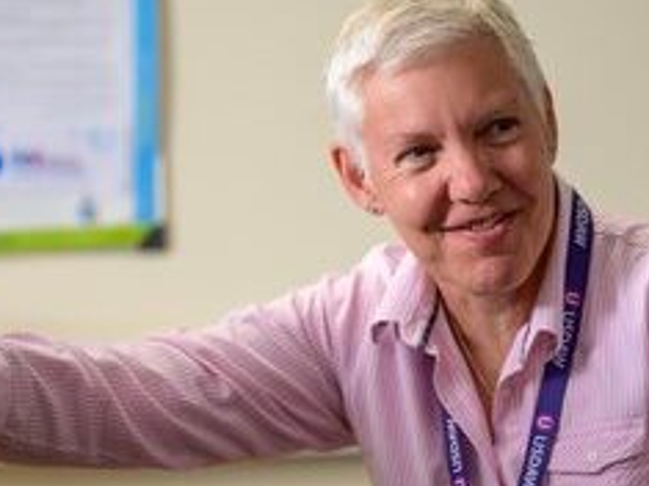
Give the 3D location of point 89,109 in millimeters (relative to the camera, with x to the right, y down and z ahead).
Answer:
(-311, -177, 2688)

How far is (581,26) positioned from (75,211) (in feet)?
2.45

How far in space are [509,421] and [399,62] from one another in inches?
14.4

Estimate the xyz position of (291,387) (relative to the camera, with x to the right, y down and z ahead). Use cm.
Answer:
(-4, 15, 211)

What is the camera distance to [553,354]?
1886mm

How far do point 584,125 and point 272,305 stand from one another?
0.80 meters

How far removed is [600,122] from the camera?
9.17ft

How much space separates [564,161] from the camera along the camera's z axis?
278 centimetres

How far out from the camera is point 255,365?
6.91 ft

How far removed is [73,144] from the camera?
268cm

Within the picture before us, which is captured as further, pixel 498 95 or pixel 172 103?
pixel 172 103

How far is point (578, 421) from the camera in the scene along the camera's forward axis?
1860mm

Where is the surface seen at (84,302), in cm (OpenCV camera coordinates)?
(-32, 8, 268)

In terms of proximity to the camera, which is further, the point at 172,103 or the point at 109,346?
the point at 172,103

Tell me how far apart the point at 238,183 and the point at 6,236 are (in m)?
0.32

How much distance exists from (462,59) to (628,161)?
2.99 feet

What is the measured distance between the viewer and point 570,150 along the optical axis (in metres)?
2.78

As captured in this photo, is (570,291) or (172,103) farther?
(172,103)

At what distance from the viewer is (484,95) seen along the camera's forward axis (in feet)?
6.35

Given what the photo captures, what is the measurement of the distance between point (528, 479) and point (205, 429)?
40 centimetres

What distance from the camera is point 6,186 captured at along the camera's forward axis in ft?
8.77
